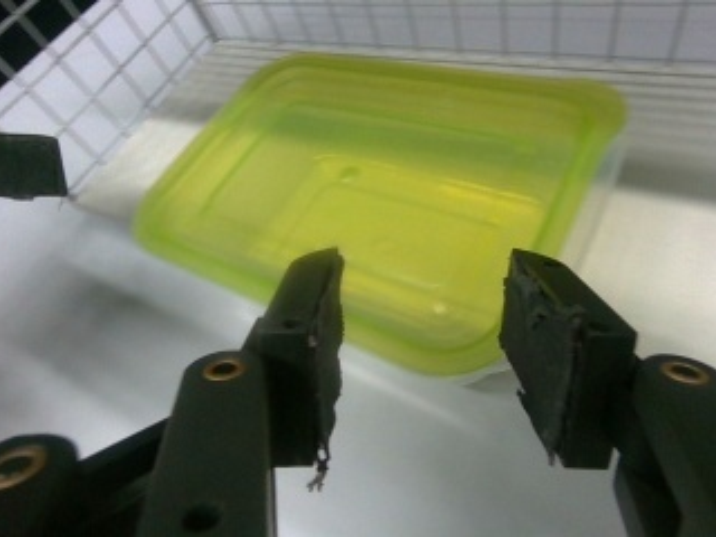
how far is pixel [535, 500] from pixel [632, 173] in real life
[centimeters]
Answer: 13.0
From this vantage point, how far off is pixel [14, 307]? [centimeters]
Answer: 27.6
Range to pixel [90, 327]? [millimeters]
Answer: 251
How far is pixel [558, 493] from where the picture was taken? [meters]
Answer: 0.152
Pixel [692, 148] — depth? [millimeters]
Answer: 189
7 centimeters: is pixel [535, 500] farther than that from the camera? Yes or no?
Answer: yes
